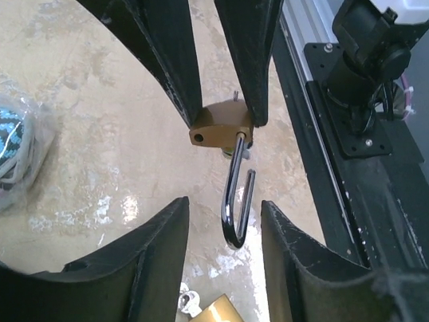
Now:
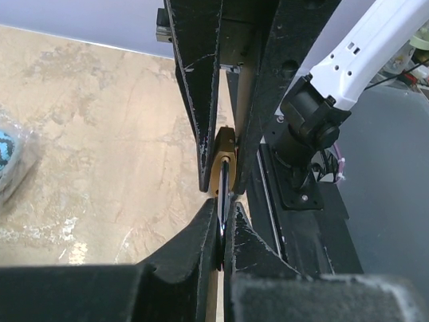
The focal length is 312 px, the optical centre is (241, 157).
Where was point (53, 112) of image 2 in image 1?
[64, 76]
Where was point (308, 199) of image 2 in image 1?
[372, 144]
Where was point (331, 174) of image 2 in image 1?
[397, 110]
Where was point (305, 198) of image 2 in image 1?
[369, 142]
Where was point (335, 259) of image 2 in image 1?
[412, 213]
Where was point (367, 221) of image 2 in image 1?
out of view
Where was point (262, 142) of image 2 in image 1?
[309, 79]
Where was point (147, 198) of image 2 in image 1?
[185, 165]
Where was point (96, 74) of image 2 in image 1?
hidden
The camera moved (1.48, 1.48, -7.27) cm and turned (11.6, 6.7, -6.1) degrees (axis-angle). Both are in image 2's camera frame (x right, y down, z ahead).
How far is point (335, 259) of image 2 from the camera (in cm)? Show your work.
In image 1: (412, 213)
Lens distortion: small
With the camera's turn undone = (412, 213) rotated by (-11.6, -6.7, 6.1) degrees = (366, 293)
Shift in y = 293 − 259 = 34 px
Pixels from centre = 293 − 157 = 136 px
Depth = (focal length × move down − pixels from centre × move ahead) ÷ shift = (312 × 1.48 − 136 × (-7.27)) ÷ 34 = (461.76 − (-988.72)) ÷ 34 = 1450.48 ÷ 34 = 42.7 cm
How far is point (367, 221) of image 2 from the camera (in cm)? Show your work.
In image 1: out of view, so can't triangulate
Estimated depth ≈ 49.3 cm
